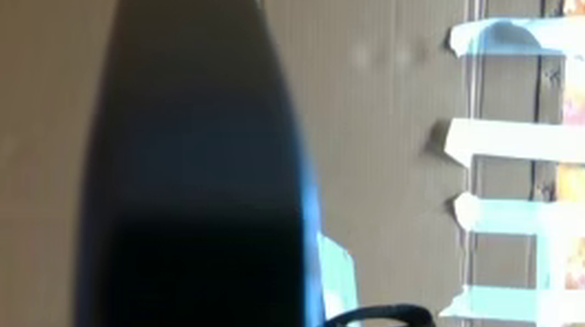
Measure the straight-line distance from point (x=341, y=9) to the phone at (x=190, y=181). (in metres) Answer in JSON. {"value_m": 1.014}
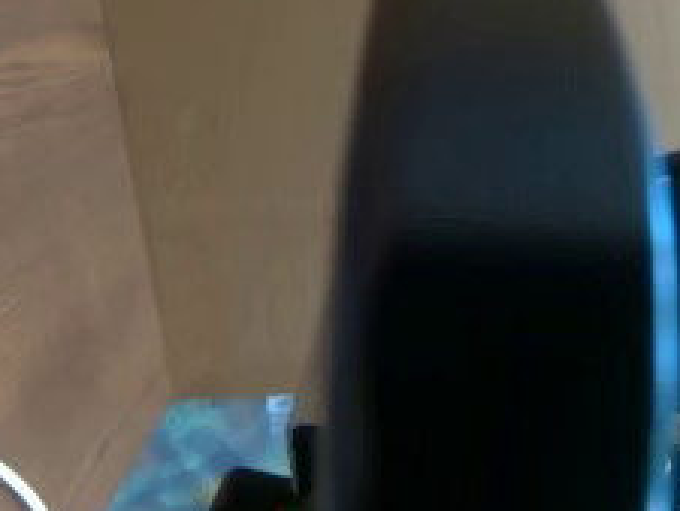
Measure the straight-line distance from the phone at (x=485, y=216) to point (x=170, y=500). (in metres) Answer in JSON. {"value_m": 1.216}
